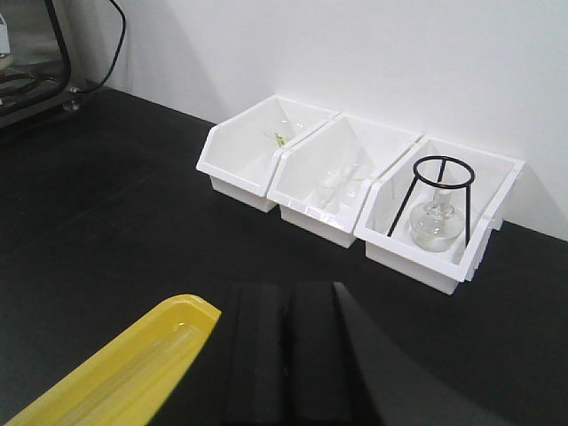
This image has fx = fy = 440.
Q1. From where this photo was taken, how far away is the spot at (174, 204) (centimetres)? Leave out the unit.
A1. 78

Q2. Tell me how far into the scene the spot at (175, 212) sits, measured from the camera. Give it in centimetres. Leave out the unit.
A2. 76

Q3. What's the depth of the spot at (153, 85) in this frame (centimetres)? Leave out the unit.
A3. 111

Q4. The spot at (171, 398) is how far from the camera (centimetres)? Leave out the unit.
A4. 7

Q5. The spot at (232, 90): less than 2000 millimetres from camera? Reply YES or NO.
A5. YES

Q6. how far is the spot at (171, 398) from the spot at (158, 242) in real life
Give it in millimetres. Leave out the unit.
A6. 649

